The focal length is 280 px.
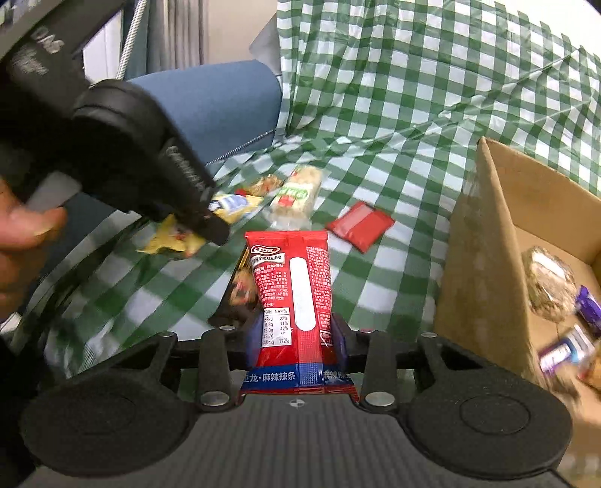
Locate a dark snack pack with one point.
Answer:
(237, 297)

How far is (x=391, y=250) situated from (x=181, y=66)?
2.894 ft

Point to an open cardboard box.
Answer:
[485,244]

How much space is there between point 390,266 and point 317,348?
0.183 m

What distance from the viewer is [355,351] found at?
0.090 meters

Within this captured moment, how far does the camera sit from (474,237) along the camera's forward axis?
195 mm

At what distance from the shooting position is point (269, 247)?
0.165m

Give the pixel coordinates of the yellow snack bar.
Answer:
(237, 205)

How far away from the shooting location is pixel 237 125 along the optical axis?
0.393 metres

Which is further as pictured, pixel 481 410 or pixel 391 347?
pixel 391 347

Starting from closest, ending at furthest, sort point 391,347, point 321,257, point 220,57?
1. point 391,347
2. point 321,257
3. point 220,57

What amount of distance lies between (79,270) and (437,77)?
64.6 centimetres

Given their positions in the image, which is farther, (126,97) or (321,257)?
(321,257)

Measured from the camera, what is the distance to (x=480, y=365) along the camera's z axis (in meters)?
0.063

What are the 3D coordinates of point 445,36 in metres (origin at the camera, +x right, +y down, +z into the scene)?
(0.301, -0.440, 0.386)

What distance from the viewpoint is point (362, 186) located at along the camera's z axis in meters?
0.402

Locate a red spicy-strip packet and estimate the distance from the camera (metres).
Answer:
[297, 293], 0.147 metres

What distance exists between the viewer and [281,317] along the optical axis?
0.450ft

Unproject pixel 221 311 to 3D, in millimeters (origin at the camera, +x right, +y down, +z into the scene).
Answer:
(-62, 49, 219)

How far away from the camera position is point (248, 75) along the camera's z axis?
16.30 inches

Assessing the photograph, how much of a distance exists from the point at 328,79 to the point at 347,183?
0.250 metres
